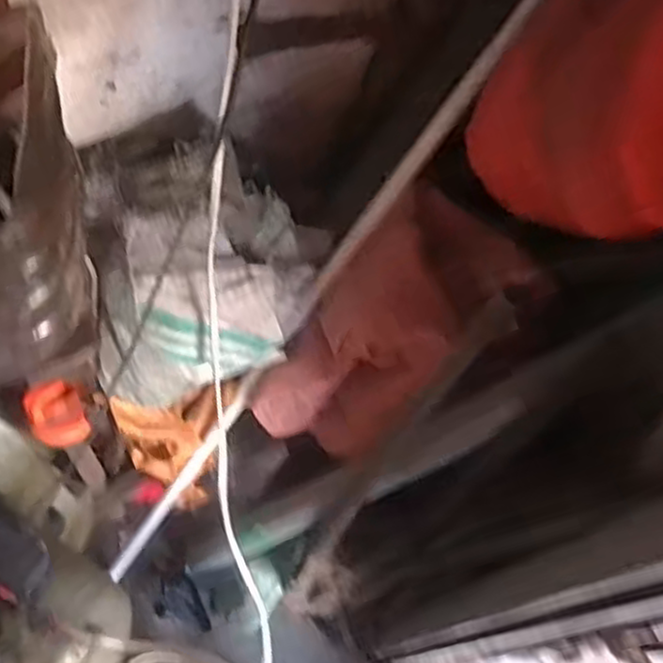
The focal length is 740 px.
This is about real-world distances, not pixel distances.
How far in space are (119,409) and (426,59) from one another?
0.610m

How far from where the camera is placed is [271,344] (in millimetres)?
958

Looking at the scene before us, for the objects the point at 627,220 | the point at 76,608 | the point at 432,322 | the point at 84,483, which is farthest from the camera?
the point at 84,483

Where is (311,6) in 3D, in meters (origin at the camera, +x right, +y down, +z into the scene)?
(-0.035, -0.384, 0.948)

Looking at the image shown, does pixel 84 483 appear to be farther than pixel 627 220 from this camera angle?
Yes

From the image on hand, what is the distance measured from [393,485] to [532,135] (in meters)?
0.430

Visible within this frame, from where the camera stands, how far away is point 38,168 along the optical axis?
1.556 ft

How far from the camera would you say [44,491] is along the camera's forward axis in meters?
0.906

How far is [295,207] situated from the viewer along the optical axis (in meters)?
1.190

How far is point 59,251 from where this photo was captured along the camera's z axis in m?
0.551

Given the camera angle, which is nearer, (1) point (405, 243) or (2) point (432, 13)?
(1) point (405, 243)

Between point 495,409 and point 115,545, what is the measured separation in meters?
0.850

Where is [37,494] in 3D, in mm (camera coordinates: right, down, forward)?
(-380, 211, 890)

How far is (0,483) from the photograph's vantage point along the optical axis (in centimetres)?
81.5

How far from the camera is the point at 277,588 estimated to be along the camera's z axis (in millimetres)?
1262

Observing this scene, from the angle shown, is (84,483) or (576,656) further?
(84,483)

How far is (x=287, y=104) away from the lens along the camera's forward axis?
1.096 metres

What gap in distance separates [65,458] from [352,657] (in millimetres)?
610

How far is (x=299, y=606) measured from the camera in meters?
1.294

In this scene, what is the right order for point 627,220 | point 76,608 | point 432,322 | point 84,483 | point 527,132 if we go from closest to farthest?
1. point 627,220
2. point 527,132
3. point 432,322
4. point 76,608
5. point 84,483

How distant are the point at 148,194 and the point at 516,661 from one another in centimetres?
69.8

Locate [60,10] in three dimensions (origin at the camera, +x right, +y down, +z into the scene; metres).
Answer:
(-0.314, -0.367, 0.846)

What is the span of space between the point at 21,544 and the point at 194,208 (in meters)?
0.457
